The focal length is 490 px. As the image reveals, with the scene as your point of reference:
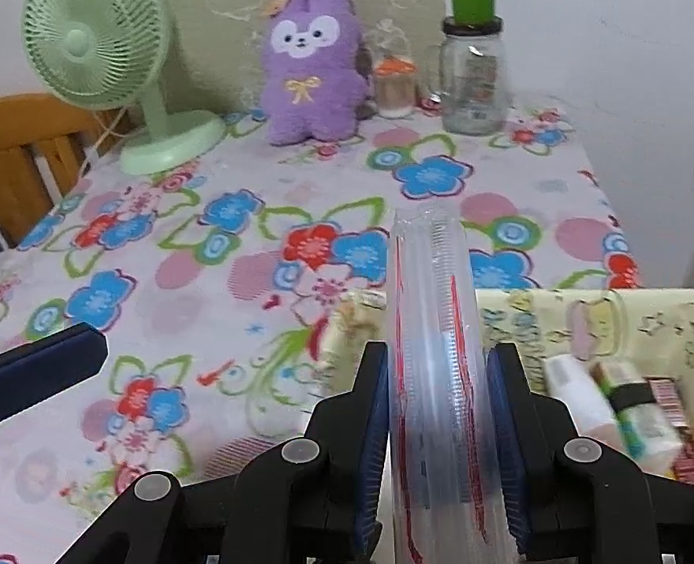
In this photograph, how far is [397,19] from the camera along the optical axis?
1.991ft

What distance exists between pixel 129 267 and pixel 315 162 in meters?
0.25

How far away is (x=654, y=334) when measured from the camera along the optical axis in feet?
0.71

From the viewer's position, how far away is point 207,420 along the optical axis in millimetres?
318

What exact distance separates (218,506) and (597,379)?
0.693 ft

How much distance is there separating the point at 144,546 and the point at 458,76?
557 millimetres

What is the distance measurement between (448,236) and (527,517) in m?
0.10

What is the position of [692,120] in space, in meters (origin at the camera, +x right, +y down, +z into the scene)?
(0.544, -0.253, 0.599)

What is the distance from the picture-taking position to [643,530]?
5.4 cm

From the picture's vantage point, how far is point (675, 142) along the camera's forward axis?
63.2cm

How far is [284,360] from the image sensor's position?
1.141ft

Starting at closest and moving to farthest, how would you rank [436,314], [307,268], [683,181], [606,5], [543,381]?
[436,314] < [543,381] < [307,268] < [606,5] < [683,181]

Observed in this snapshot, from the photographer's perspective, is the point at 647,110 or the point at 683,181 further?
the point at 683,181

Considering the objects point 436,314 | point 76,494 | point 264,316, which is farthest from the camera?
point 264,316

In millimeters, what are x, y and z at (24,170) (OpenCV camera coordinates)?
(-710, -211, 864)

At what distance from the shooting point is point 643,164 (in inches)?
26.49

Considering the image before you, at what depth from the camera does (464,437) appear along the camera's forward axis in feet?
0.32

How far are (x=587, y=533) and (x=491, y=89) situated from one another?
0.54 meters

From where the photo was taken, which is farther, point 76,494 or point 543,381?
point 76,494

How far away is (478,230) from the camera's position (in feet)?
1.37

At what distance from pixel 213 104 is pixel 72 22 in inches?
12.65

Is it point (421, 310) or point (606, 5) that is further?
point (606, 5)

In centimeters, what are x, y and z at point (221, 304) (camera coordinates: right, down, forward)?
(-10.7, 2.0, 40.4)
